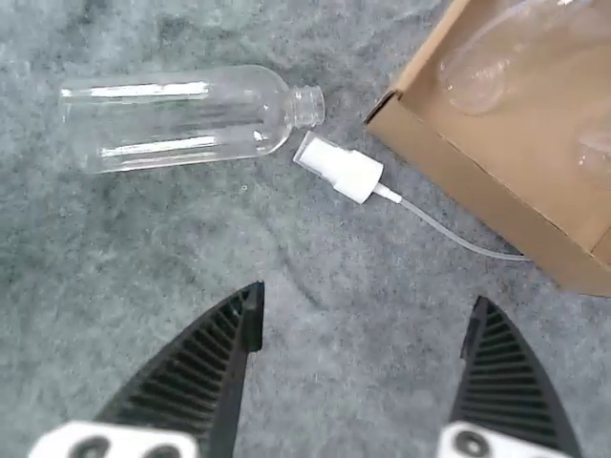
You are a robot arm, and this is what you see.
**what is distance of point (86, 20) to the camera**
22.5 cm

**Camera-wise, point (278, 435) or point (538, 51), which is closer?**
point (278, 435)

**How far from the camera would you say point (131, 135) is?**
22.3 cm

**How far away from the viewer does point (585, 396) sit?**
23.5 cm

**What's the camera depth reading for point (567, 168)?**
25.3 cm

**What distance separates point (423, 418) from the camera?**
22.6 cm

